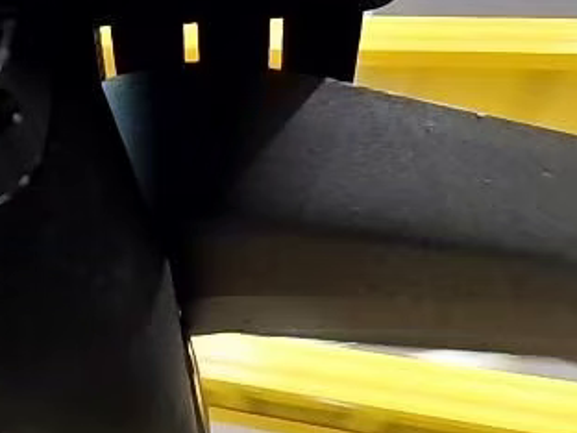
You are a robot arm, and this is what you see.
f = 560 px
Input: What is the distance between the camera and the spot at (272, 296)?
Output: 3.6 inches
Input: Estimate depth: the spot at (291, 156).
Output: 3.4 inches
Input: Compare the depth of the spot at (30, 432) and the spot at (527, 341). Which is farther?
Output: the spot at (527, 341)
Input: Estimate the distance that separates the spot at (291, 156) and the spot at (272, 296).
Output: 0.9 inches
